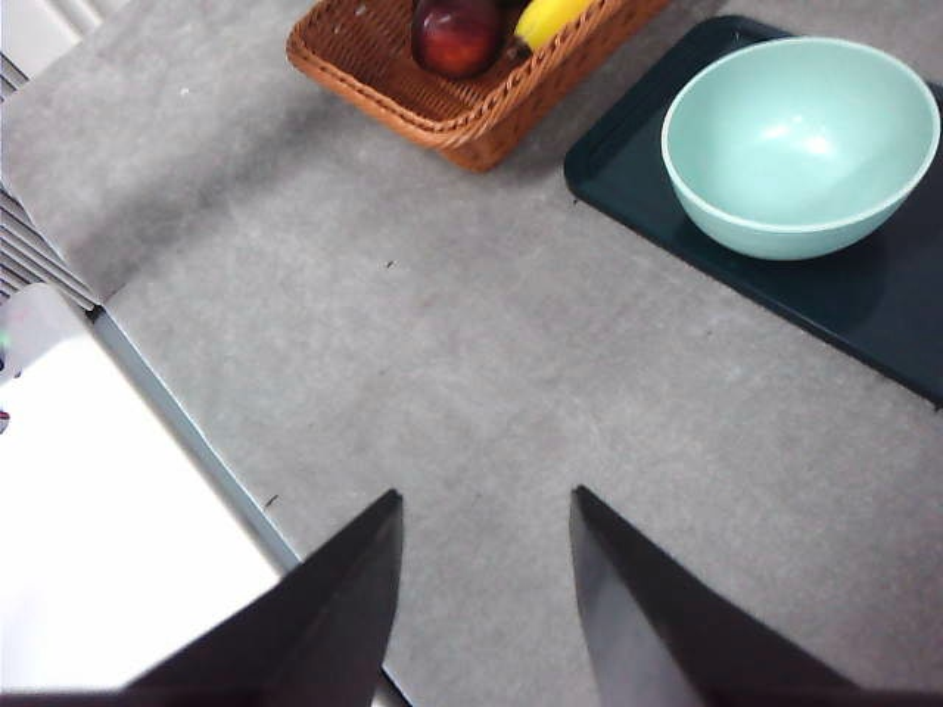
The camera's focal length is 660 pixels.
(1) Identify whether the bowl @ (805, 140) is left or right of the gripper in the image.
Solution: Right.
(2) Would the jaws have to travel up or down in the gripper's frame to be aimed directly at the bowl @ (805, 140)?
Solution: Up.
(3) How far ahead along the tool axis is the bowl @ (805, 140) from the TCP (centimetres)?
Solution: About 28.2 cm.
